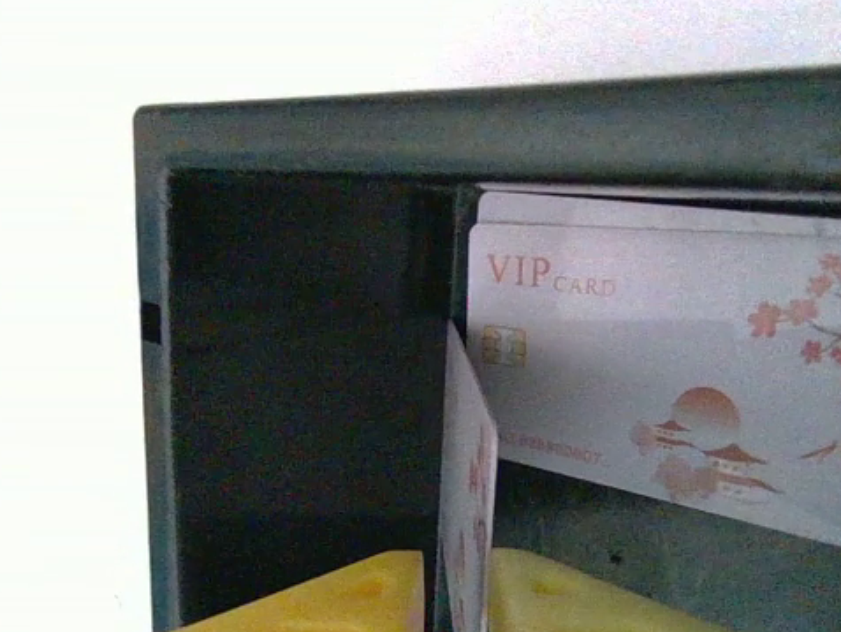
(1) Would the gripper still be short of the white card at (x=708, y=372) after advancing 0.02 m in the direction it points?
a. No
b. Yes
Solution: b
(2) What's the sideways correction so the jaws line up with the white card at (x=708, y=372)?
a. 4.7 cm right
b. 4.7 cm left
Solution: a
